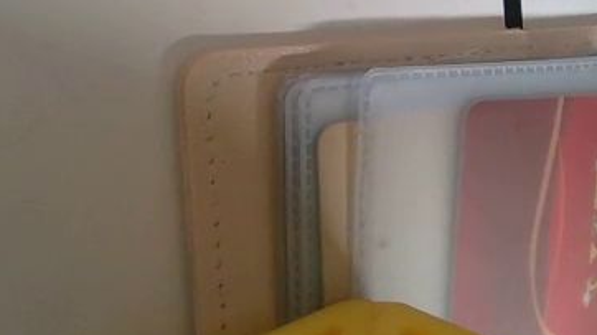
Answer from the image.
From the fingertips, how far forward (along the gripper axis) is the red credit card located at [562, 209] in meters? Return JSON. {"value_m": 0.024}
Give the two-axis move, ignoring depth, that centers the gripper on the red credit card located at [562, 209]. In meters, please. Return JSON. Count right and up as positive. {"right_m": 0.034, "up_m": 0.004}
